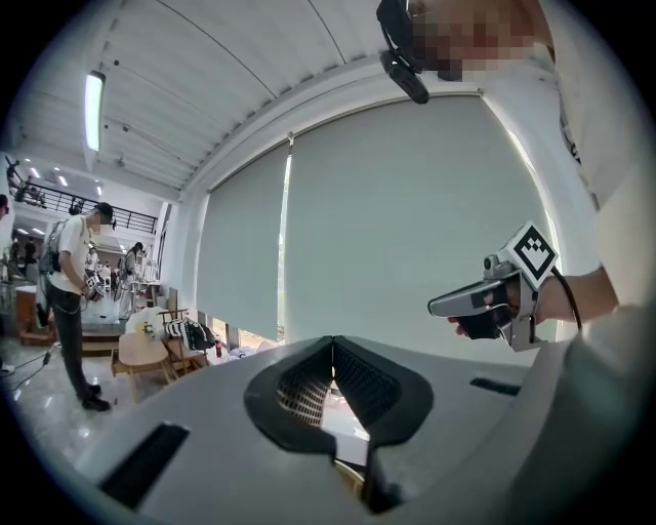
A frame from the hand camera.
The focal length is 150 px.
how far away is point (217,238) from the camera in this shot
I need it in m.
It's about 1.643 meters away.
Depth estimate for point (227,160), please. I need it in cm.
152.9 centimeters.
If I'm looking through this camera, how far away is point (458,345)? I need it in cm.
Around 58.5 centimeters.
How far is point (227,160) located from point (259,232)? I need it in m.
~1.249 meters
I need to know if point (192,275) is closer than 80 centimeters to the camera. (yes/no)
no
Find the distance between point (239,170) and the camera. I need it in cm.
Approximately 166.0 centimeters.
